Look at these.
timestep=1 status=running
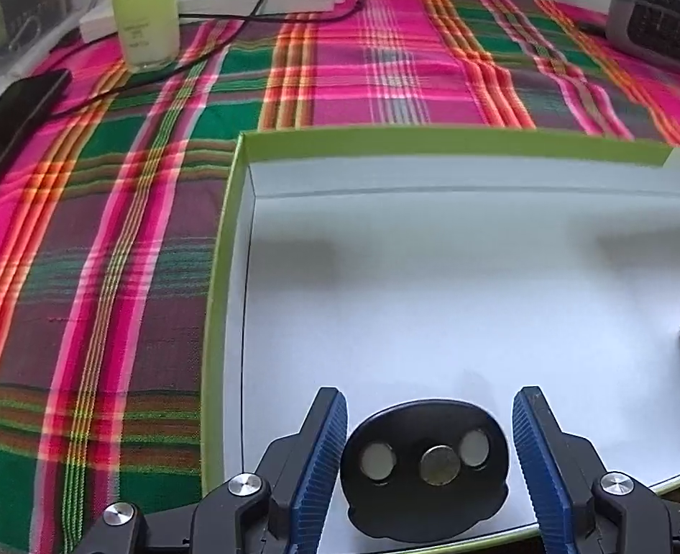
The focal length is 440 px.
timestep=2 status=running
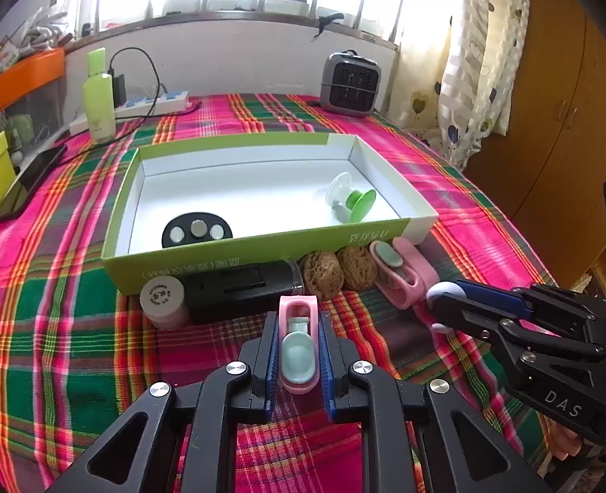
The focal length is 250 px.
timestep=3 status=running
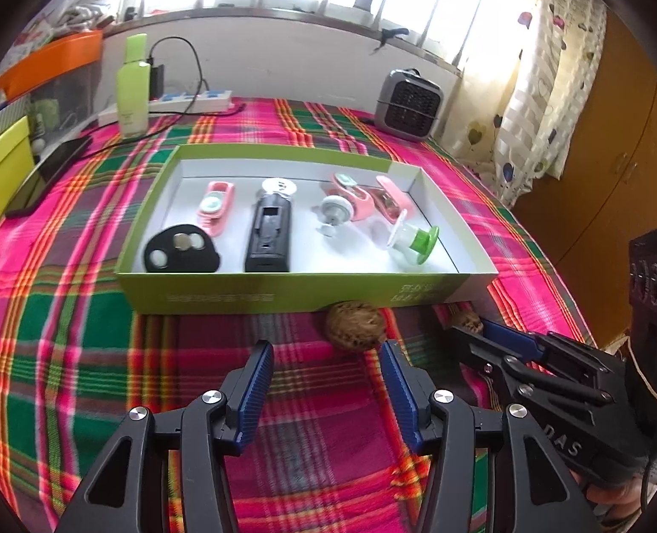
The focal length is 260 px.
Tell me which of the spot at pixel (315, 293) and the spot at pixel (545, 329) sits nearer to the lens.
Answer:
spot at pixel (315, 293)
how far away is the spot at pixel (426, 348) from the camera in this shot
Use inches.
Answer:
6.0
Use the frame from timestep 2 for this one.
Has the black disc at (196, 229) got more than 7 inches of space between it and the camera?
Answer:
No.
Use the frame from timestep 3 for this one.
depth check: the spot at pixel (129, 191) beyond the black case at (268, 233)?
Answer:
Yes.
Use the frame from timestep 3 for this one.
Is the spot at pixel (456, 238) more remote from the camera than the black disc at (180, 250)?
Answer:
Yes.
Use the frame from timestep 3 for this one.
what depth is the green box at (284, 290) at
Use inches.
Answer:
5.0
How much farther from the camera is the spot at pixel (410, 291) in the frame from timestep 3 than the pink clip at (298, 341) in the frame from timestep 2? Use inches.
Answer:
1.8
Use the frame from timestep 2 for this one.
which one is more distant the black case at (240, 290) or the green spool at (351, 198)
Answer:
green spool
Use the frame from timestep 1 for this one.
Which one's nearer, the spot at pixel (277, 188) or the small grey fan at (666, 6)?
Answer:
spot at pixel (277, 188)
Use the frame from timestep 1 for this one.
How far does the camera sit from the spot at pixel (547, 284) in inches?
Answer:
6.3
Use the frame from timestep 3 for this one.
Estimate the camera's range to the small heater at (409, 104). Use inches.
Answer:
15.4
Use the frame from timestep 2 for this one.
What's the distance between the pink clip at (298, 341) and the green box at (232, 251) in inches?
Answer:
2.4
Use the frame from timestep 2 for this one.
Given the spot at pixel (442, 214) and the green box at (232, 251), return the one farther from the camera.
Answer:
spot at pixel (442, 214)
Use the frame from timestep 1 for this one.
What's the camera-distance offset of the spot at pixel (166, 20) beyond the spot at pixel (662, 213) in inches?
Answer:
3.0
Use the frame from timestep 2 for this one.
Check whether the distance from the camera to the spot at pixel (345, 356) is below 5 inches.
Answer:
Yes.
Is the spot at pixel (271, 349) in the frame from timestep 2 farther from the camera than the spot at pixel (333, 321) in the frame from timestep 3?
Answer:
No.
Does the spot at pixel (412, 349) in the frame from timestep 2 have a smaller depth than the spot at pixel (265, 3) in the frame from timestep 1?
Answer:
Yes.
